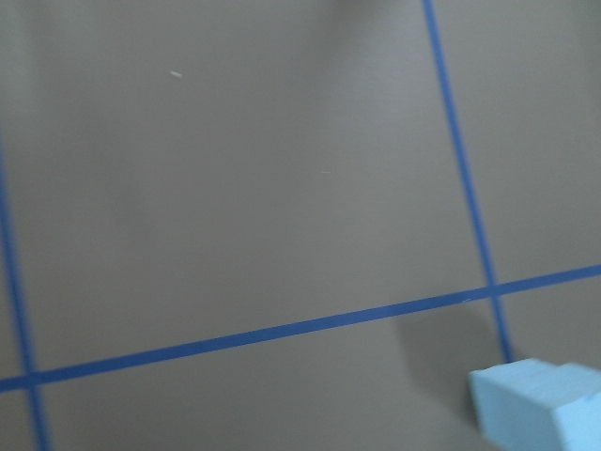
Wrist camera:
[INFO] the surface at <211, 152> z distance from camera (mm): 393
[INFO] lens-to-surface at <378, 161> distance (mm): 410
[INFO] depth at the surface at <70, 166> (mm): 378
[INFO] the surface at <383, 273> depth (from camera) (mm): 400
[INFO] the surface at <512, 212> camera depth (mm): 420
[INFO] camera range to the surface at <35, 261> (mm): 366
